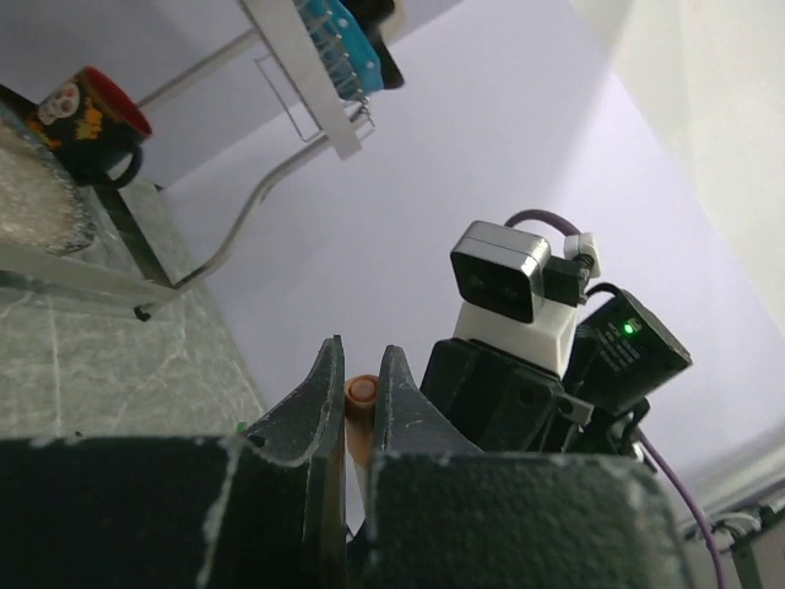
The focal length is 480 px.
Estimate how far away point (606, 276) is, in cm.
85.9
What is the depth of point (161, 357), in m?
0.629
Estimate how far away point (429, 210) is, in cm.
90.4
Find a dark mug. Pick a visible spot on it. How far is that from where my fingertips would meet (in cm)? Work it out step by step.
Where the fingertips would meet: at (371, 354), depth: about 14.9 cm
Dark mug: at (88, 122), depth: about 56.3 cm
Ahead = object depth - fingertip depth = 56.3 - 14.9 = 41.4 cm
Right of the fingertips: about -35.2 cm
Down from the fingertips: about -22.6 cm
Total distance = sqrt(ahead^2 + right^2 + down^2) = sqrt(41.4^2 + (-35.2)^2 + (-22.6)^2) = 58.9 cm
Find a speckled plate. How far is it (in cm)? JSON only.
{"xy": [50, 220], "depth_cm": 49.3}
